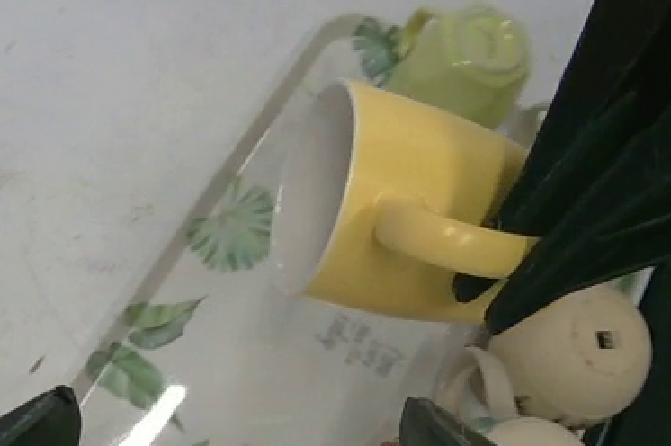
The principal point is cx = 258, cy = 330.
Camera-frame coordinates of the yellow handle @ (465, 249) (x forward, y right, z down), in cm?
(20.0, 5.8, -2.3)
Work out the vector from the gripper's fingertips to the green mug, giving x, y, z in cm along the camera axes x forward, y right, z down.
(26.9, 12.8, -17.8)
